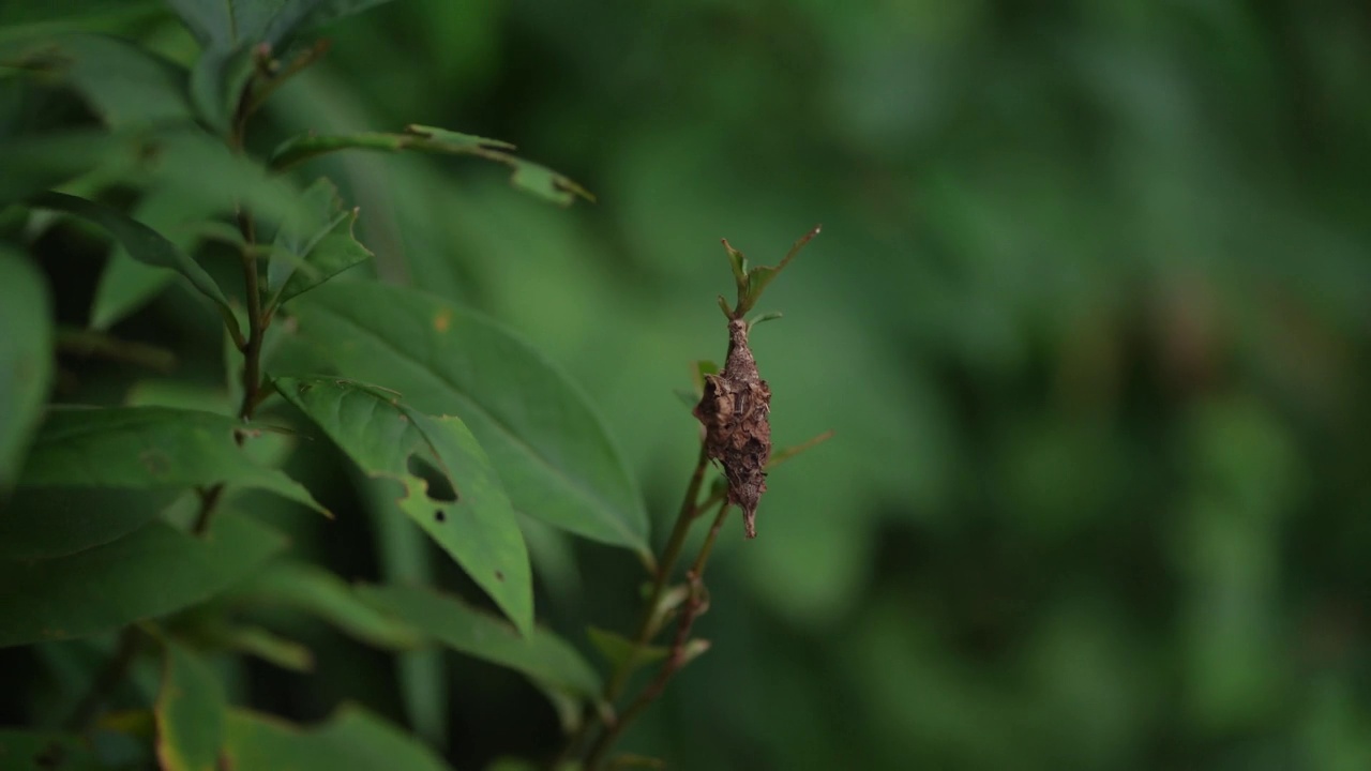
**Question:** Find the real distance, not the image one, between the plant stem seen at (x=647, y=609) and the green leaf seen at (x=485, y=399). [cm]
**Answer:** It's about 5.0 cm.

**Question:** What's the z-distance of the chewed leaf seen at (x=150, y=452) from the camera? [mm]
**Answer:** I'd say 260 mm.

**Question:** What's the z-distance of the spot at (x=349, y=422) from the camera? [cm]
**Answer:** About 27.0 cm.

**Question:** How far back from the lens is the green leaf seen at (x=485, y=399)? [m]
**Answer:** 0.316 m or so.

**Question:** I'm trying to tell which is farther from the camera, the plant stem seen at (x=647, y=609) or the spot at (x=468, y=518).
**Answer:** The plant stem seen at (x=647, y=609) is the farther one.

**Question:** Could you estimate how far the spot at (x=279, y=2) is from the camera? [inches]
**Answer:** 11.0 in, roughly.

